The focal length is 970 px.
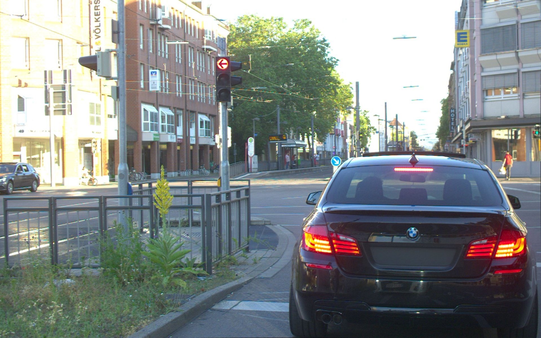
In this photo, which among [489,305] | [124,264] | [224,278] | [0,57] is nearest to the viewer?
[489,305]

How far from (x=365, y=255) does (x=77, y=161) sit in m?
60.5

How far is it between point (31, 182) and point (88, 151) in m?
22.0

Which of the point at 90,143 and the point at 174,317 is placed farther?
the point at 90,143

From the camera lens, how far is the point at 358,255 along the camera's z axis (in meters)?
6.71

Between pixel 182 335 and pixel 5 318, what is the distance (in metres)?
2.06

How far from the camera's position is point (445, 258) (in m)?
6.56

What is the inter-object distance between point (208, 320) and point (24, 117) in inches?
2255

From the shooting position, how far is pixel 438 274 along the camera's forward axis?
6.58m

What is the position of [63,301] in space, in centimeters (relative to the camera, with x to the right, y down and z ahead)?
(-181, 119, 852)

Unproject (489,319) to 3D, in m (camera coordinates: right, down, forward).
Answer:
(1.48, 1.03, 6.47)

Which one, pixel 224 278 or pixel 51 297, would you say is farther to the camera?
pixel 224 278

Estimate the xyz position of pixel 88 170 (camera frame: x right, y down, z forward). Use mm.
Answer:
(-12355, 345, 66304)

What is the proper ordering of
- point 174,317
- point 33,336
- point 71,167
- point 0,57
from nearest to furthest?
1. point 33,336
2. point 174,317
3. point 0,57
4. point 71,167

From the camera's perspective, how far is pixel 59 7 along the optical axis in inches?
2720

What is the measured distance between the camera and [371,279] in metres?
6.58

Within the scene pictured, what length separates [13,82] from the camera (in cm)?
6294

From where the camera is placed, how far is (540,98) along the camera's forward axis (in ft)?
197

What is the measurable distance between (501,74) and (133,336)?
5735cm

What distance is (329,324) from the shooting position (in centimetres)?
673

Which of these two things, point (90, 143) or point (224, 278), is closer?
point (224, 278)

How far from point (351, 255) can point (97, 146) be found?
225 ft

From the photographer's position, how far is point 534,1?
59.9m
